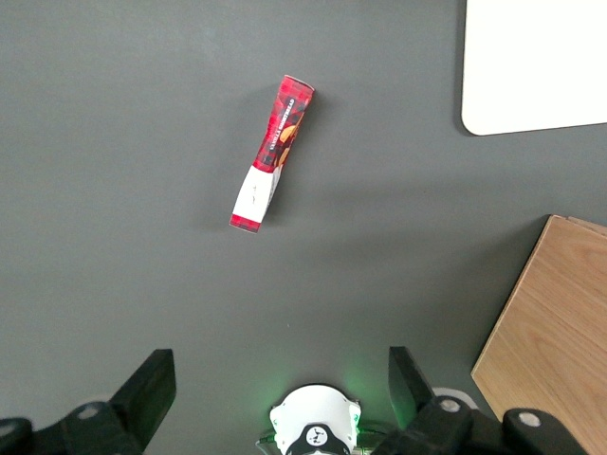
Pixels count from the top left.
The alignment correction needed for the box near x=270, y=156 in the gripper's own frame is 1.3 inches left and 3.8 inches up.
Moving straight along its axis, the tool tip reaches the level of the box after 13.7 inches.
